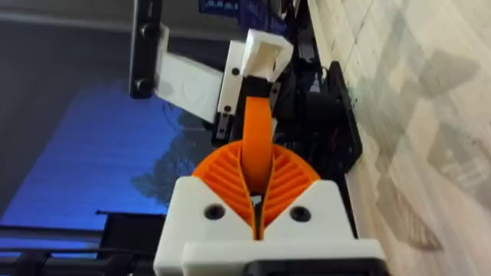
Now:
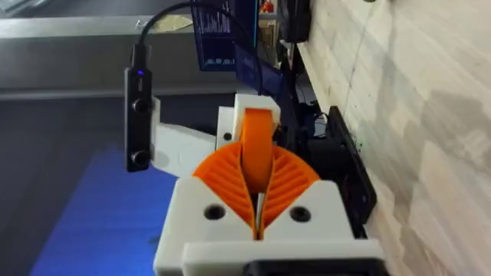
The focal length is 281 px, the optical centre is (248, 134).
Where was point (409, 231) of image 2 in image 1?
[387, 179]
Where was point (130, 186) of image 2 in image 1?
[118, 124]
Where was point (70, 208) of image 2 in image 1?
[57, 139]
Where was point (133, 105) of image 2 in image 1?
[142, 30]
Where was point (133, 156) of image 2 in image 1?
[137, 83]
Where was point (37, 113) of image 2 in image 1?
[21, 38]
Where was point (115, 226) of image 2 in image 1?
[102, 161]
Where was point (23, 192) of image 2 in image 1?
[8, 118]
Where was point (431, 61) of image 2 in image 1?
[441, 20]
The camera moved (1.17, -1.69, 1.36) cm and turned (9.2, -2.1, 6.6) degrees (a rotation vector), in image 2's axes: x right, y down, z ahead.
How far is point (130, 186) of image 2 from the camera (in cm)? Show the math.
Match in image 1: (118, 124)
Lens distortion: small
Without the rotation = (118, 124) rotated by (-9.2, 2.1, -6.6) degrees = (131, 183)
Disparity in y = 183 - 186 = -3 px, too small to triangulate
Depth ≈ 222.3 cm
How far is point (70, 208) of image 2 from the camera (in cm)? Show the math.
Match in image 1: (57, 139)
Lens distortion: small
Without the rotation = (57, 139) rotated by (-9.2, 2.1, -6.6) degrees = (72, 205)
Disparity in y = 205 - 208 = -3 px, too small to triangulate
Depth ≈ 210.8 cm
